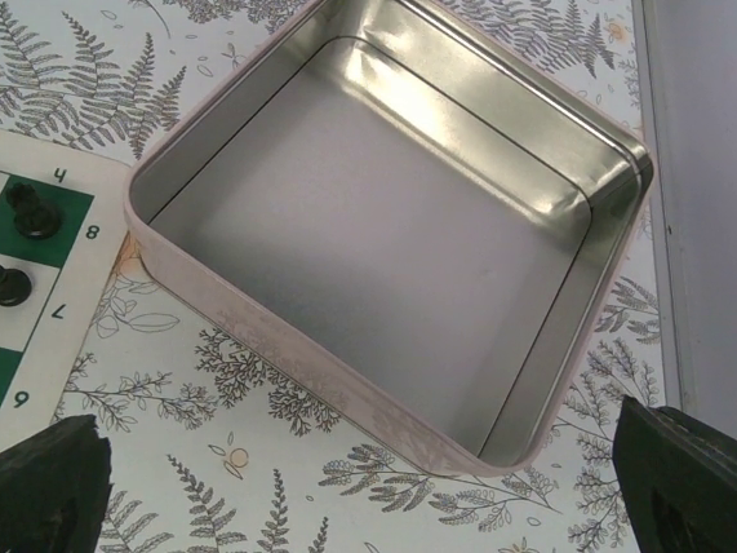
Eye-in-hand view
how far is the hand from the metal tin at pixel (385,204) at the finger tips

0.202 meters, roughly.

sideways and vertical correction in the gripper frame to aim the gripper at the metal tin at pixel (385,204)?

Go 0.004 meters right and 0.032 meters down.

